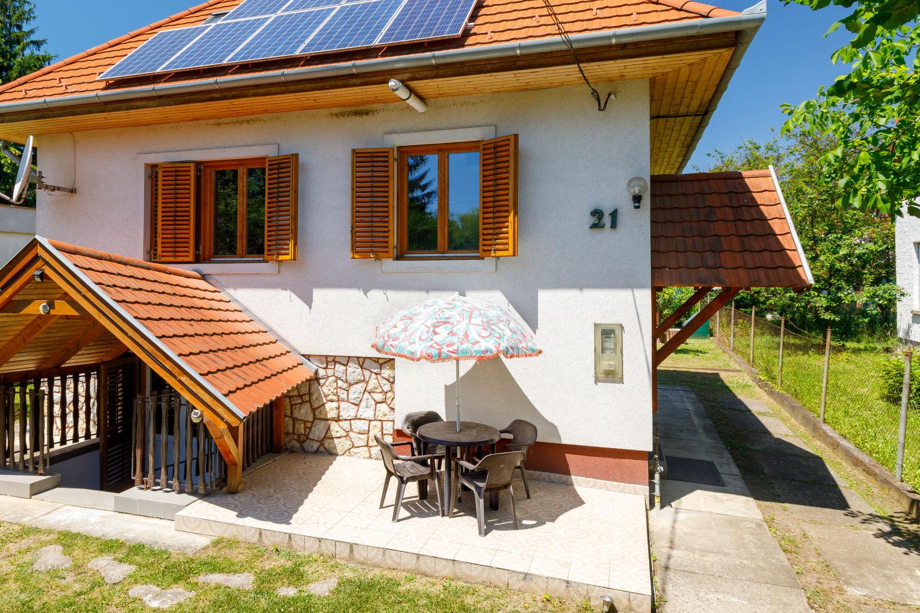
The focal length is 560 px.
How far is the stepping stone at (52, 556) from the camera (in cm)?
521.9
